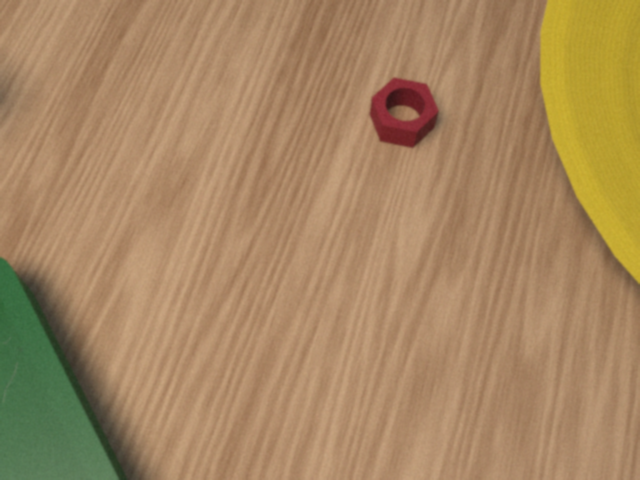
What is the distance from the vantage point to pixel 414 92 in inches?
10.31

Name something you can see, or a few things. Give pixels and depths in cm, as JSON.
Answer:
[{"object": "nut", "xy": [409, 99], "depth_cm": 26.6}]

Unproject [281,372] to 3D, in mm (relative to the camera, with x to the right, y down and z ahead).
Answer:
(-11, 38, 230)

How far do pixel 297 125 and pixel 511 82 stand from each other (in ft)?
0.248

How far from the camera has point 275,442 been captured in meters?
0.221

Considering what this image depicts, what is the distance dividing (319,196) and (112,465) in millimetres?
103

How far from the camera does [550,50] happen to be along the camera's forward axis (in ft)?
0.843

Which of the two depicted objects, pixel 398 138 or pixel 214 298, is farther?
pixel 398 138

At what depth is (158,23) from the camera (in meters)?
0.284

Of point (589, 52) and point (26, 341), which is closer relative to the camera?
point (26, 341)

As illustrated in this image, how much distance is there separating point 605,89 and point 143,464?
183 mm

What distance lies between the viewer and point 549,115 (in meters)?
0.246

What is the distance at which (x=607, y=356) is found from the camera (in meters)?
0.233

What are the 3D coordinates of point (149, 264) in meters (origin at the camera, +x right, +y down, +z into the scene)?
(-0.052, 0.007, 0.244)

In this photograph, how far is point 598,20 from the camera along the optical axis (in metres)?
0.269

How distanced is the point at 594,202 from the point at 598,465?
7.4cm

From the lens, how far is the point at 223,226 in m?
0.250

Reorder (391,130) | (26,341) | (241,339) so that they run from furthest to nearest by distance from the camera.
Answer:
1. (391,130)
2. (241,339)
3. (26,341)
